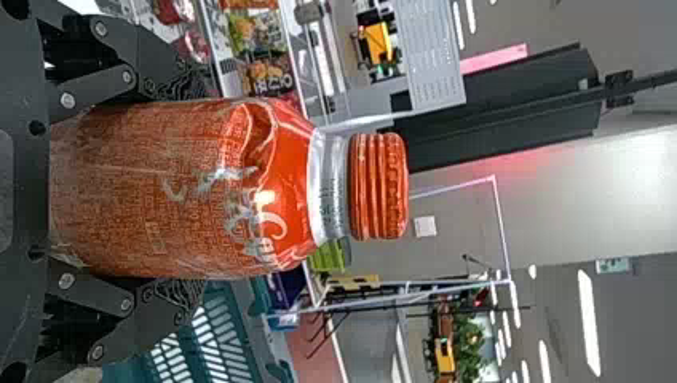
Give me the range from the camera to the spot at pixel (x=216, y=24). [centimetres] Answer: About 126.2 centimetres.
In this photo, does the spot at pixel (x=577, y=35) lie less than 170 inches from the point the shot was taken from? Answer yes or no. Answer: Yes.
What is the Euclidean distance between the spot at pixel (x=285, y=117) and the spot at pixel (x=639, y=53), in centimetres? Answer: About 309.5 centimetres.
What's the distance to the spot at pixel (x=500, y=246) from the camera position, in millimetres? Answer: About 2046 millimetres.
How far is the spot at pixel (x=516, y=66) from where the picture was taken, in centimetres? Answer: About 127.3 centimetres.
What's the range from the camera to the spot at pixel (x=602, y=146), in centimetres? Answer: About 181.2 centimetres.
